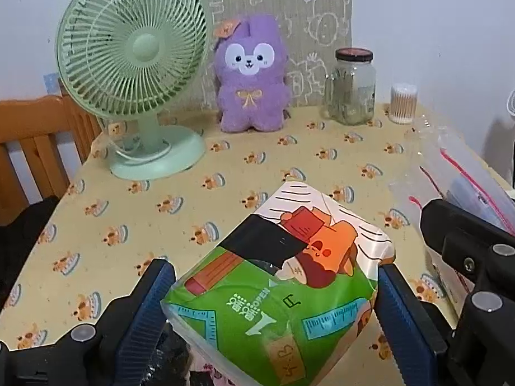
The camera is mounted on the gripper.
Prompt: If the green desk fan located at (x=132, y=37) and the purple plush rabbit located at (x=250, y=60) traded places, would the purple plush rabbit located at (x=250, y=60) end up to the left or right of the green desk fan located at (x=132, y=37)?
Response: Left

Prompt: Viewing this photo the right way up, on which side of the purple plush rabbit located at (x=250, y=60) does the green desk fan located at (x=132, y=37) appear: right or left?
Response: Left

